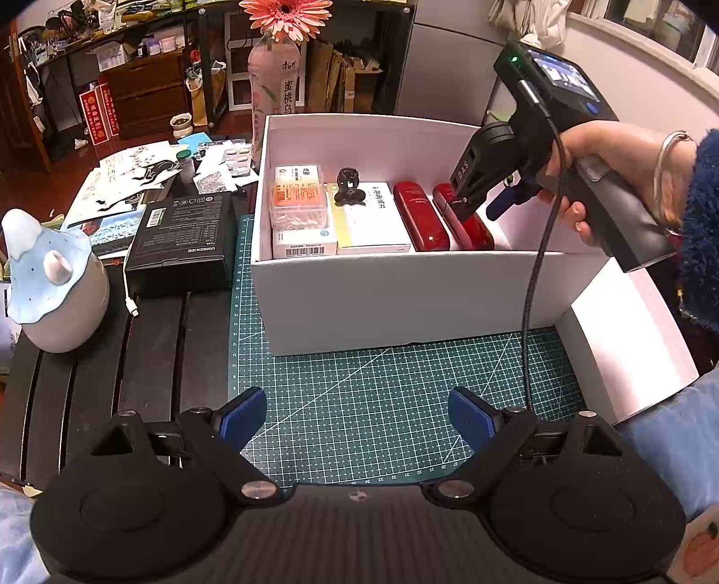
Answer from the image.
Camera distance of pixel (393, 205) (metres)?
0.360m.

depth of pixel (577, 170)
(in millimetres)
173mm.

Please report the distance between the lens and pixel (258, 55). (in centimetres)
28.6cm.

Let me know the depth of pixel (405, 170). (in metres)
0.373m.

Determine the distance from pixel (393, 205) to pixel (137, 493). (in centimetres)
35.9cm.

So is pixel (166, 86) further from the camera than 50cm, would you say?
Yes.

